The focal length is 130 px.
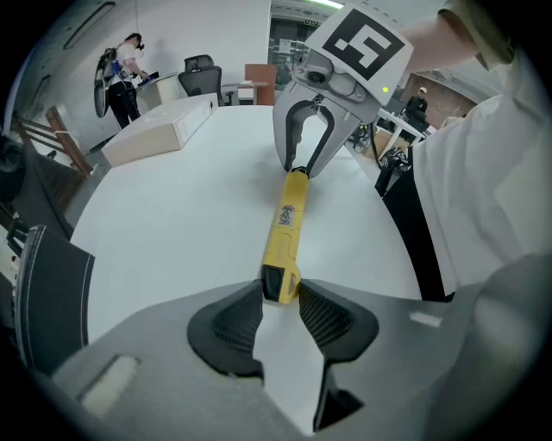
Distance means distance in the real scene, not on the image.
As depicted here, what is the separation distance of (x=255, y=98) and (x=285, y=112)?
2.08 m

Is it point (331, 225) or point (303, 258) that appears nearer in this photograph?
point (303, 258)

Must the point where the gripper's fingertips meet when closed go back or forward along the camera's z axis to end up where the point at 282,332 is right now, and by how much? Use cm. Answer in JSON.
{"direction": "back", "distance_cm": 2.4}

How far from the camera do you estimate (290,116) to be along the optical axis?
135mm

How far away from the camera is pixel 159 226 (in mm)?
124

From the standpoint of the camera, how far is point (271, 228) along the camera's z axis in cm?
13.8

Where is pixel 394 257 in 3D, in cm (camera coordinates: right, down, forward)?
(14.6, 5.2, 12.7)

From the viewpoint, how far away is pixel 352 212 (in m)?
0.16

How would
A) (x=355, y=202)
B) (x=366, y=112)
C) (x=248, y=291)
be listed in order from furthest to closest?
(x=355, y=202) → (x=366, y=112) → (x=248, y=291)

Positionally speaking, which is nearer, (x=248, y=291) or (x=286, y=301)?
(x=248, y=291)

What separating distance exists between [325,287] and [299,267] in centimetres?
3.8

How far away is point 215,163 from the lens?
0.626ft

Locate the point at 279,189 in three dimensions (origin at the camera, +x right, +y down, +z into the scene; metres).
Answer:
(0.001, -0.036, 0.170)

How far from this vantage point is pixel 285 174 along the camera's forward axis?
187mm

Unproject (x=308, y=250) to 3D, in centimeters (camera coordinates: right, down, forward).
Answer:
(3.0, 3.5, 12.8)

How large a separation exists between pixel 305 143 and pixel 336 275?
25.6cm

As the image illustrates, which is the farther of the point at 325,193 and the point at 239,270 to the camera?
the point at 325,193

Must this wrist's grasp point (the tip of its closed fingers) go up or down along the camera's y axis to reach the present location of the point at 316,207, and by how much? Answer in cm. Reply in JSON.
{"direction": "up", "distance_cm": 6.5}

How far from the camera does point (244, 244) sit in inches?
4.94

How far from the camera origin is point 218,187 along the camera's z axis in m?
0.16

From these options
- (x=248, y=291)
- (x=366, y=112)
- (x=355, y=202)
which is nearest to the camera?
(x=248, y=291)

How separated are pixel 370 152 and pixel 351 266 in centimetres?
236.4

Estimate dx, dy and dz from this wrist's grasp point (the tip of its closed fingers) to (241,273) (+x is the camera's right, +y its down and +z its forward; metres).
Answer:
(-0.042, -0.001, 0.000)

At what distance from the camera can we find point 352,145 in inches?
75.08

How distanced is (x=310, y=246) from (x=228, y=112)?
47.6cm

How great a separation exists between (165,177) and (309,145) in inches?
10.92

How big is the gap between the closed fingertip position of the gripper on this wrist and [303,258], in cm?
2.3
